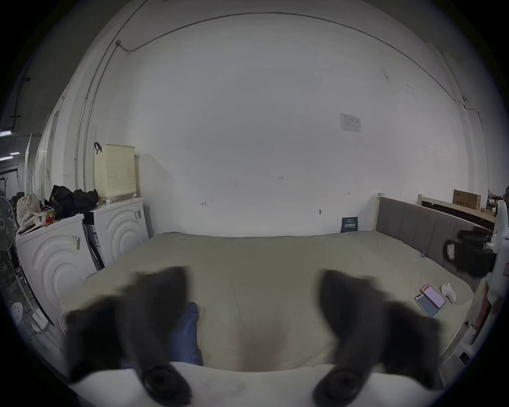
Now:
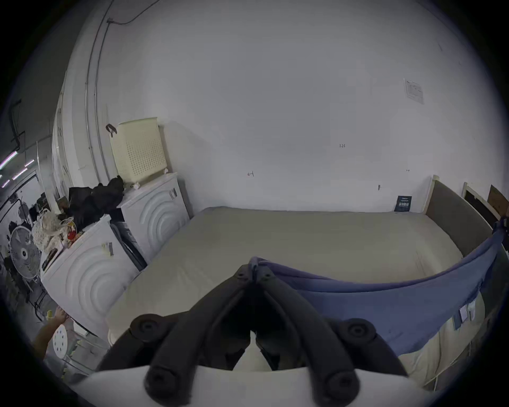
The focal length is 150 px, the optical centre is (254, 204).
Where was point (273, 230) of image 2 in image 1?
[218, 249]
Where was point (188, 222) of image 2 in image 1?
[146, 242]
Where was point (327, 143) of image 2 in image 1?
[268, 176]
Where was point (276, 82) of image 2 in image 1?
[229, 127]
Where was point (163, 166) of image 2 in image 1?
[133, 190]
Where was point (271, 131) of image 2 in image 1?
[222, 167]
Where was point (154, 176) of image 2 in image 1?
[124, 197]
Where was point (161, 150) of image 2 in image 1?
[133, 176]
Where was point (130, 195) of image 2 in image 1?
[102, 206]
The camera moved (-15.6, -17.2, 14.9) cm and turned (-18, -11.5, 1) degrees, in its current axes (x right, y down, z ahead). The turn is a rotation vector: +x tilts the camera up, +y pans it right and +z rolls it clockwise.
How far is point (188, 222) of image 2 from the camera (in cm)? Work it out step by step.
In image 1: (146, 242)
Lens distortion: too large to triangulate
Estimated depth: about 103.8 cm
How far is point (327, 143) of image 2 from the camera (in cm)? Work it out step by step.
In image 1: (268, 176)
Lens distortion: too large to triangulate
Estimated depth: about 85.3 cm
